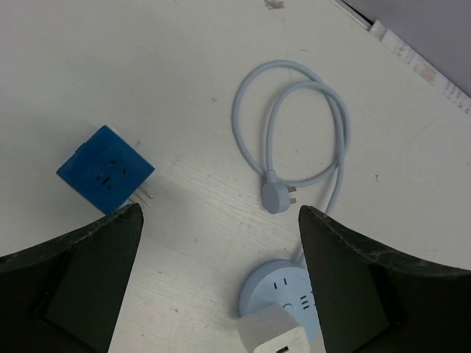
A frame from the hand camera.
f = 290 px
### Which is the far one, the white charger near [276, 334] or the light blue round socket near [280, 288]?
The light blue round socket

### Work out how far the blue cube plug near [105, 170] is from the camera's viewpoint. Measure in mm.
~249 mm

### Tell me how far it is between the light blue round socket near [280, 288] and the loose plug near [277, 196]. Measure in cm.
~10.4 cm

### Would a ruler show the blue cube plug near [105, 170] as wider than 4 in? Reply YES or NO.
NO

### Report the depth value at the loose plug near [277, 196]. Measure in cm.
~32.6 cm

